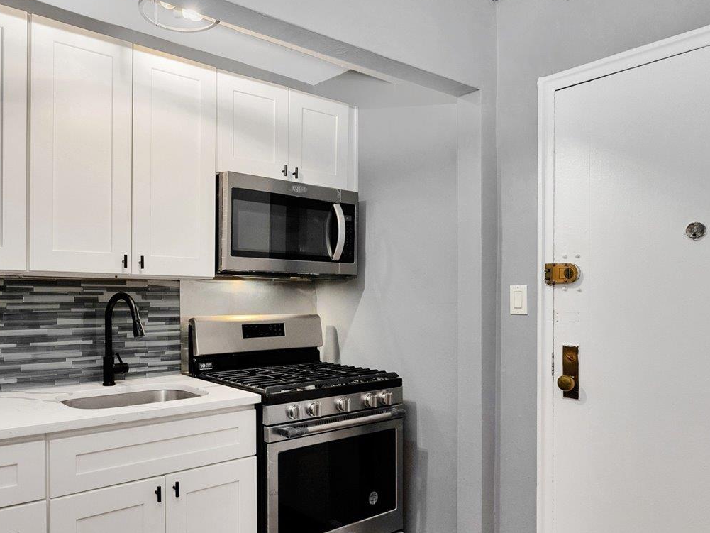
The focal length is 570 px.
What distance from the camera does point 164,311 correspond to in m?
2.66

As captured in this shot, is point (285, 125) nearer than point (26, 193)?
No

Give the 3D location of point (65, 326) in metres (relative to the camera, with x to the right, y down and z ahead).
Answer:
(-1.25, 0.26, 2.30)

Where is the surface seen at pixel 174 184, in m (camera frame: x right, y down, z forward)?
(-0.79, -0.35, 2.38)

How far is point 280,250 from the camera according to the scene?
275 cm

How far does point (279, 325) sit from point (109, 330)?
3.08 feet

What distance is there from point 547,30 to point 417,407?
1.72m

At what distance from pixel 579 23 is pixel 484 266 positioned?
0.97 meters

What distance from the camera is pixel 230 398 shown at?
214cm

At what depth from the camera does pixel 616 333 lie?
2185 millimetres

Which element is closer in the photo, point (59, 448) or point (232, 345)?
point (59, 448)

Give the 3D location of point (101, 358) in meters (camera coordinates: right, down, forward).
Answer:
(-1.15, 0.41, 2.42)

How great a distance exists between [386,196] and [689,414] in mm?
1593

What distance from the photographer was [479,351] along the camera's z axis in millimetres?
2473

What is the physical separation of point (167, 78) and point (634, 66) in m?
1.75

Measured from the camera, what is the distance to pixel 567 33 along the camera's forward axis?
2.36m

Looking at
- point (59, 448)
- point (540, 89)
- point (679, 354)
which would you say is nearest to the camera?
point (59, 448)

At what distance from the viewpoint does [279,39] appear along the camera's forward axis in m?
1.92

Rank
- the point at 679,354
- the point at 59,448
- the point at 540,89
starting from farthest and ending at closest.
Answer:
the point at 540,89
the point at 679,354
the point at 59,448

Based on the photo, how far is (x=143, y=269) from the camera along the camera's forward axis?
2.27 m

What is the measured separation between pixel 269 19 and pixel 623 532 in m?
2.09

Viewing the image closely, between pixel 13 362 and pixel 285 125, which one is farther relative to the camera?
pixel 285 125

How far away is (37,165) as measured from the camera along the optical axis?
76.8 inches
